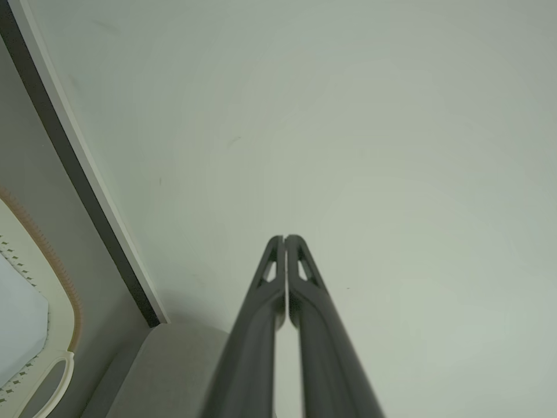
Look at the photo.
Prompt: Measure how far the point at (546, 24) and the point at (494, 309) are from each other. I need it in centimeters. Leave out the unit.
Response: 64.7

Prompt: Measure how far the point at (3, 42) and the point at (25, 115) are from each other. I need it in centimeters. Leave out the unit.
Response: 12.3

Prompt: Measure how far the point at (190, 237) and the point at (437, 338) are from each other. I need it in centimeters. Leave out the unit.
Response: 74.5

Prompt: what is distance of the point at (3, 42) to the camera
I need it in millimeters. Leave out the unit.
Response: 476

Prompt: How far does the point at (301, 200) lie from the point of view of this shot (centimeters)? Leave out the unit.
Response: 60.1

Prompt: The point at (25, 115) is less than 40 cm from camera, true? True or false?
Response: False.

